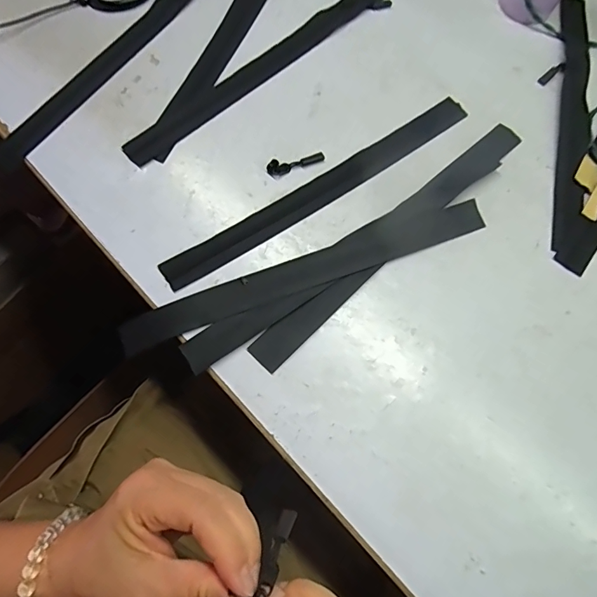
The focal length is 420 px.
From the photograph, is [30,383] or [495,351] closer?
[495,351]

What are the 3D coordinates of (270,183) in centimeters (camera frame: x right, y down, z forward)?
(-2.8, -11.3, 41.2)

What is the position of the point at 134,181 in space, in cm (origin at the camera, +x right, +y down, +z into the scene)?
(-15.8, -11.3, 40.6)

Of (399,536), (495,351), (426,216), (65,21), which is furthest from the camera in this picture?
(65,21)

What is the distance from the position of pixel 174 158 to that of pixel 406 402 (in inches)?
12.52

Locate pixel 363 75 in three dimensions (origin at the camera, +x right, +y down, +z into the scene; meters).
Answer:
(0.071, -0.244, 0.457)

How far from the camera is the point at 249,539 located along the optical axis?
0.737 feet

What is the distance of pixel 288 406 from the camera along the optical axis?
349 mm

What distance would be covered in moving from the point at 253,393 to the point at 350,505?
116 mm

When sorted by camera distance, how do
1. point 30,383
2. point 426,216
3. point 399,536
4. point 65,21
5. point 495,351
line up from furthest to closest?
point 30,383
point 65,21
point 426,216
point 495,351
point 399,536

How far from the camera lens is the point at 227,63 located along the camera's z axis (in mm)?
454

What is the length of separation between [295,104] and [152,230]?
0.200m

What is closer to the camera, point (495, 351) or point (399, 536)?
point (399, 536)

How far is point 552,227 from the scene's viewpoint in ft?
1.337

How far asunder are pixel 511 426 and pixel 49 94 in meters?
0.542

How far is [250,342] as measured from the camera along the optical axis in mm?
361

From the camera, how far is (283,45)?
468 millimetres

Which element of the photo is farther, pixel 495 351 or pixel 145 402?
pixel 145 402

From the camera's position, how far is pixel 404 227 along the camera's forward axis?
1.322ft

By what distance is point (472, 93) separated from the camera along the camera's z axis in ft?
1.500

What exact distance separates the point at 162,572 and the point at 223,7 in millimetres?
537

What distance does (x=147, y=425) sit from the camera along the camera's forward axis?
45.6 cm

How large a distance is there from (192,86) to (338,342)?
31.1cm
